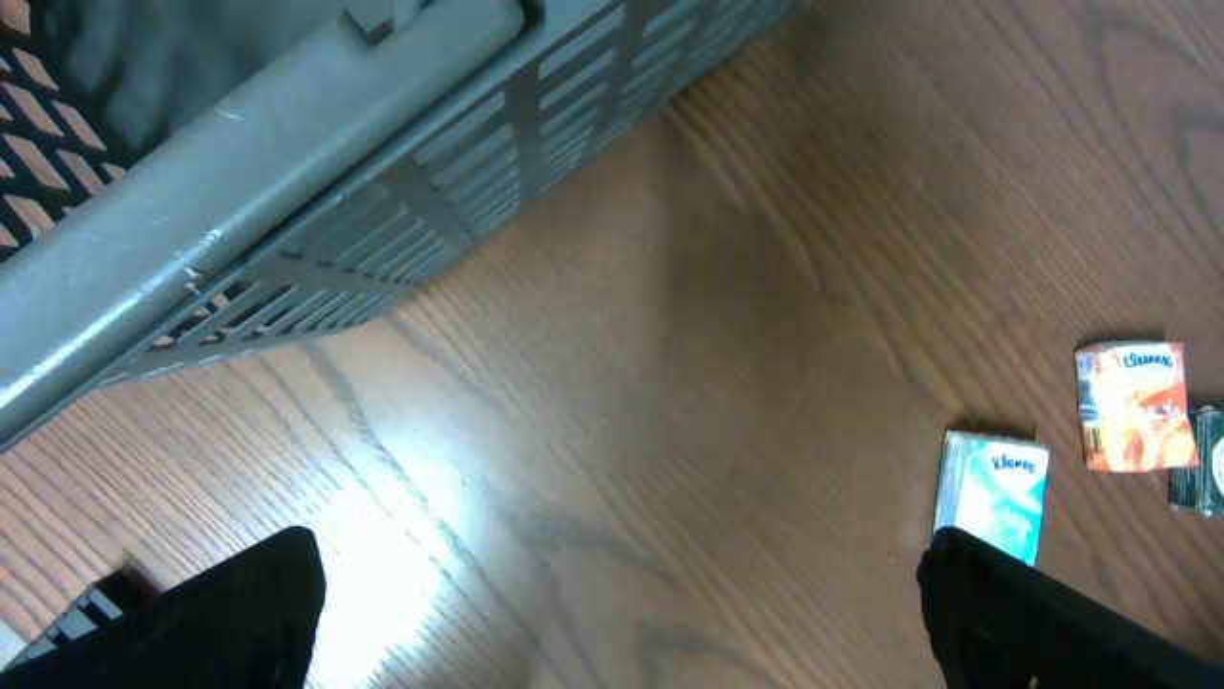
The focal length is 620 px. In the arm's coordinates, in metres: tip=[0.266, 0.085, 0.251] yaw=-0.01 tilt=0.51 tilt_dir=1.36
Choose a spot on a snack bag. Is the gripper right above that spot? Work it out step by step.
Snack bag: at (1133, 372)
Going straight down, the gripper lands at: (563, 424)
Gap right in the image ≈ 0.326 m
Gap up in the image ≈ 0.032 m
Image right, in the arm's axes = (cos(yaw), sin(yaw)) = (cos(-0.01), sin(-0.01)) = (1.000, -0.010)
Image up, in the arm's axes = (-sin(yaw), cos(yaw)) = (0.010, 1.000)
Move = gap right × image right + gap up × image up = 0.326 × (1.000, -0.010) + 0.032 × (0.010, 1.000) = (0.326, 0.029) m
New position = tip + move = (0.266, 0.085) + (0.326, 0.029) = (0.592, 0.114) m
Length of the move = √(0.326² + 0.029²) = 0.327 m
Lined up (within 0.02 m)? 0.327 ≥ 0.02, so no
